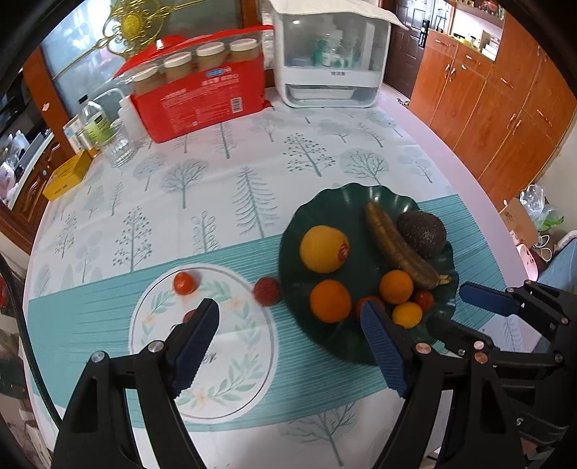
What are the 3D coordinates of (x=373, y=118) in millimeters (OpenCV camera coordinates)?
(210, -308, 449)

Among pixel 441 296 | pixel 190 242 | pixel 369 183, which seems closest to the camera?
pixel 441 296

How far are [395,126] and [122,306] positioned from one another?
2.159 ft

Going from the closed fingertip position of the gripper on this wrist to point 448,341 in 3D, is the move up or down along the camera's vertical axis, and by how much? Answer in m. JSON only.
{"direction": "down", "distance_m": 0.028}

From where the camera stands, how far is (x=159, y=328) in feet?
0.780

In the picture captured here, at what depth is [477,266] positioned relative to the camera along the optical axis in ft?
0.871

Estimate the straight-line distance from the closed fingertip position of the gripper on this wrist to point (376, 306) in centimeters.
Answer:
5.3

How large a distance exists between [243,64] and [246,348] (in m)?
0.491

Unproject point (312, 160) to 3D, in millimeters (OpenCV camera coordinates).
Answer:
(45, -148, 370)

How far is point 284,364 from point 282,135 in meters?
0.398

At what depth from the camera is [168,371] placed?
64 millimetres

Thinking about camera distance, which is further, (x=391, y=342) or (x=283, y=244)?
(x=283, y=244)

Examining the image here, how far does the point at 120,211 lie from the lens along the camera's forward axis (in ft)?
1.081

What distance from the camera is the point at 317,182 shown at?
1.131 feet

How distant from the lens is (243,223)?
309 mm

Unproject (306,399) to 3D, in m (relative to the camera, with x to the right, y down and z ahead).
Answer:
(0.022, 0.172, 0.201)

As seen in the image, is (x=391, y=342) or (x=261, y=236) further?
(x=261, y=236)

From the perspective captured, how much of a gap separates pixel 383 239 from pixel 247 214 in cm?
19.0

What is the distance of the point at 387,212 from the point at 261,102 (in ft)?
1.283

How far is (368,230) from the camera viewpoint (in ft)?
0.945

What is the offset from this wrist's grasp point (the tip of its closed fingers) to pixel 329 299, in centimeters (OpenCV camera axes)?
(4.3, 2.0, 8.4)

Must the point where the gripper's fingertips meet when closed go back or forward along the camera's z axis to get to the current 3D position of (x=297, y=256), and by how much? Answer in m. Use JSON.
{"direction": "forward", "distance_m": 0.130}

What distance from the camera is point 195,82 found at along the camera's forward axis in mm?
324

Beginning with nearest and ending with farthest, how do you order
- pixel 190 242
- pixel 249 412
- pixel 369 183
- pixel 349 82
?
pixel 249 412 → pixel 190 242 → pixel 369 183 → pixel 349 82

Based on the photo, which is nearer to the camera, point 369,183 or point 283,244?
point 283,244

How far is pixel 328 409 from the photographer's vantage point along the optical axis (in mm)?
194

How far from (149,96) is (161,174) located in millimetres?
169
